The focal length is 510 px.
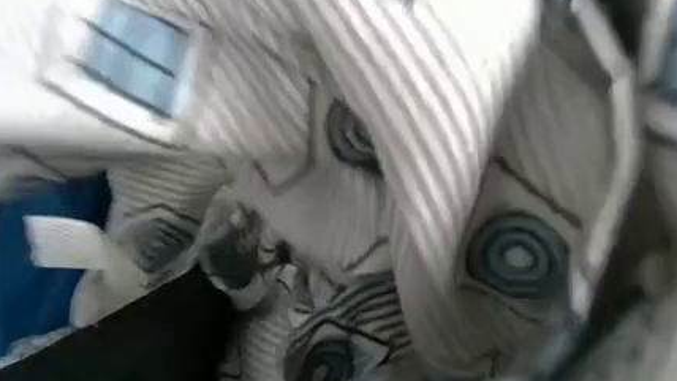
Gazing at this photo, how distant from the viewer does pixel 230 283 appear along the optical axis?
93 mm

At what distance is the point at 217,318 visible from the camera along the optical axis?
9.2 centimetres

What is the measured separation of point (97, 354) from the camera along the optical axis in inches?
2.57

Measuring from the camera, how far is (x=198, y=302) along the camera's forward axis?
0.284ft
